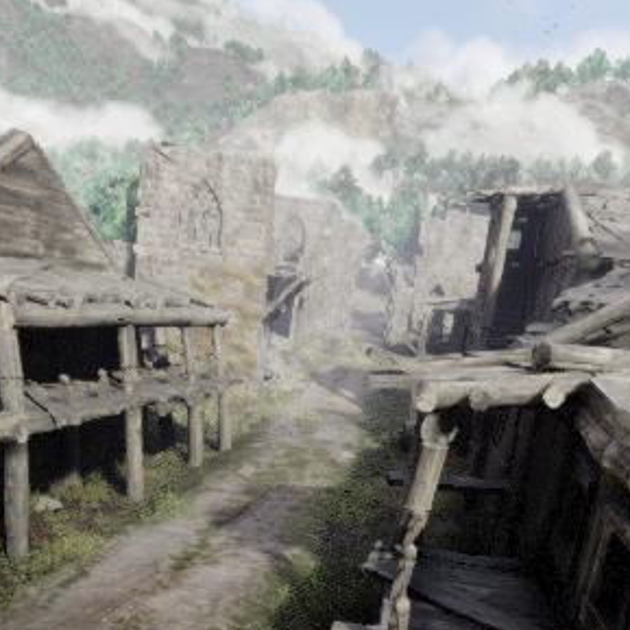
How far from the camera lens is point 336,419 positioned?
31.8 m

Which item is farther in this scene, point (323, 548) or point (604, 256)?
point (604, 256)

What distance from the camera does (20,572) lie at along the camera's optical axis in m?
13.6

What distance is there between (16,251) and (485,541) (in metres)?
13.7

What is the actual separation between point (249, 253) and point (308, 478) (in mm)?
15426

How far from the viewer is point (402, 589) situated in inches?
315

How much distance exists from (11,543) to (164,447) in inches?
446

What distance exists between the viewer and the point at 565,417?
10224mm

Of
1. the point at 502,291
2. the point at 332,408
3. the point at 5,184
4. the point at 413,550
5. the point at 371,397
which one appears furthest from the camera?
the point at 371,397

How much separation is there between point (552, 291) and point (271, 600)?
17773 millimetres

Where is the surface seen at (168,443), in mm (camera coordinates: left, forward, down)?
(5216, 25766, 4821)

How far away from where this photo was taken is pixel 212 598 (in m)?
12.6

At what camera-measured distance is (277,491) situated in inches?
805

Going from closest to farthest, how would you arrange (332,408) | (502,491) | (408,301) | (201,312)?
(502,491) → (201,312) → (332,408) → (408,301)

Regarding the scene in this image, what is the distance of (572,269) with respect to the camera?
73.7 feet

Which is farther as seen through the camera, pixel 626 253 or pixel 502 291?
pixel 502 291

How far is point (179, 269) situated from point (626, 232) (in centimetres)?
2058

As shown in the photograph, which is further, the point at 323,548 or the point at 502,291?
the point at 502,291

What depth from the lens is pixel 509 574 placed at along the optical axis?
32.3 feet

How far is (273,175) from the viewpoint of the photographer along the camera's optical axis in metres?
35.7

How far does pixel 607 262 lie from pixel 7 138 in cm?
1722

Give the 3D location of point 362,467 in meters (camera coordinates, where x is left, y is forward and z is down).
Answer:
(-1.79, 24.76, 5.60)

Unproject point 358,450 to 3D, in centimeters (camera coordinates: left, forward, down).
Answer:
(-178, 2709, 541)
